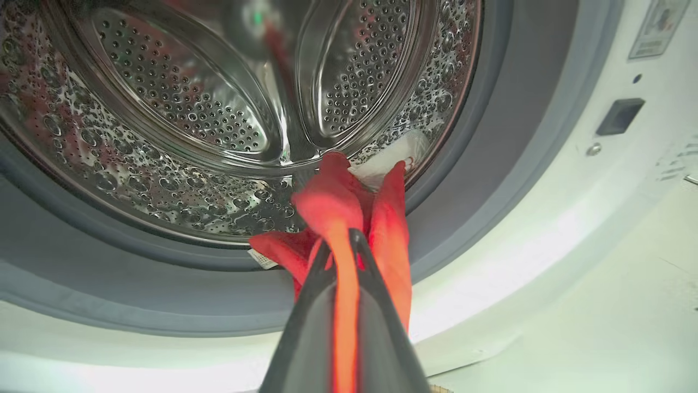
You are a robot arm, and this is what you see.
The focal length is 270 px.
Point (262,144) — depth?
[A] 66cm [B] 47cm
-> [B]
Point (569,115) — depth?
[A] 21cm [B] 38cm [C] 11cm
-> [C]
Point (417,278) — depth?
[A] 6cm [B] 11cm [C] 20cm
-> [C]
Point (132,349) — depth?
[A] 17cm [B] 2cm [C] 9cm [D] 5cm
-> [A]
Point (486,251) — depth?
[A] 13cm [B] 9cm [C] 27cm [D] 19cm
-> [D]
Point (91,274) — depth?
[A] 4cm [B] 14cm [C] 7cm
-> [B]
How far does point (569,115) sit from point (417,278)?
[A] 2cm [B] 14cm [C] 4cm [D] 7cm
-> [B]
How far off is point (600,30) from whoever took this picture?
[A] 6cm [B] 4cm [C] 2cm [D] 9cm
-> [D]
